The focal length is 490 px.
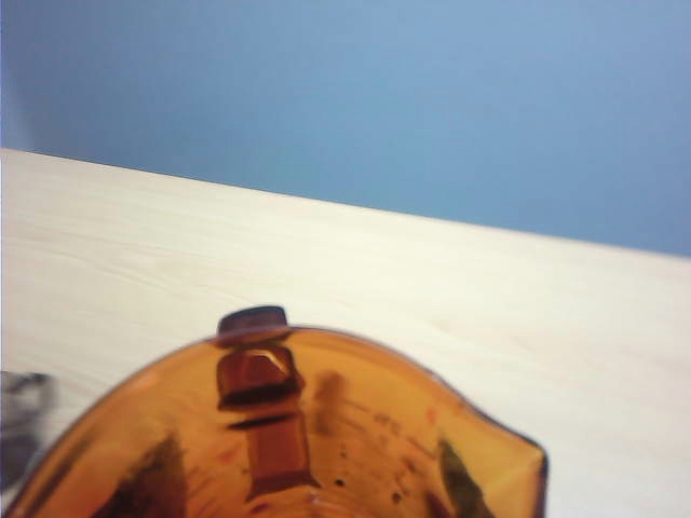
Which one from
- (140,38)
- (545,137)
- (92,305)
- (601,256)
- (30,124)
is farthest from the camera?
(30,124)

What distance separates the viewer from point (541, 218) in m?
0.57

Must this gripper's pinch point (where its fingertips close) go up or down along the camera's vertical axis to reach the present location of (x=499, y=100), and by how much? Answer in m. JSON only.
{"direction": "up", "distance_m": 0.199}

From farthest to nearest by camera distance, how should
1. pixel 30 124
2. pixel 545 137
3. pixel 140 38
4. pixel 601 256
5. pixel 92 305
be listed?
1. pixel 30 124
2. pixel 140 38
3. pixel 601 256
4. pixel 545 137
5. pixel 92 305

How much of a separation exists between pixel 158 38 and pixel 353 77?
0.837 ft

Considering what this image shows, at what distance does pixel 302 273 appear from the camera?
0.53m

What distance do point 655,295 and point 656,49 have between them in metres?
0.23

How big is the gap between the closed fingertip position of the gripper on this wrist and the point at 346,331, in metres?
0.36

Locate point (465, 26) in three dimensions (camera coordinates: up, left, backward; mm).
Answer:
(226, -111, -482)

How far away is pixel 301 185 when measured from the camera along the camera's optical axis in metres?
0.65

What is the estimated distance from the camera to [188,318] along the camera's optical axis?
0.46 m

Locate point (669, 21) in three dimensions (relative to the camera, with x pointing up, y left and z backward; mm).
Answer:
(205, -275, -423)

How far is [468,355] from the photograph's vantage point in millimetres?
427

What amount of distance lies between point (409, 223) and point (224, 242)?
0.739 ft

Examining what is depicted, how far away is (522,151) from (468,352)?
0.24 m

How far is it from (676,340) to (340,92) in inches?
16.55

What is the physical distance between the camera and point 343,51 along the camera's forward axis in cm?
53.5

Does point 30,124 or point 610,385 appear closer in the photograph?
point 610,385

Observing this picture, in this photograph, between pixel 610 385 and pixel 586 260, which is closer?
pixel 610 385

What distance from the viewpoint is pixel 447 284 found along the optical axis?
51.0cm

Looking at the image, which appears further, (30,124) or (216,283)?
(30,124)

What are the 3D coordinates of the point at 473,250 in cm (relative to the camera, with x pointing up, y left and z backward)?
(0.8, -13.9, -56.2)

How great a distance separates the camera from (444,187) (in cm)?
58.3

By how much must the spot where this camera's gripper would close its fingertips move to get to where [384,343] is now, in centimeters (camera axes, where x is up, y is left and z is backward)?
(-4.0, -3.8, -34.1)

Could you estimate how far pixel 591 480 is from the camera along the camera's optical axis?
0.33 m

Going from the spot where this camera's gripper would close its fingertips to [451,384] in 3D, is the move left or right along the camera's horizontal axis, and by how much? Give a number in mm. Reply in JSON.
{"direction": "right", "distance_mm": 90}

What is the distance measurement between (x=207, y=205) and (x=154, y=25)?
0.734 feet
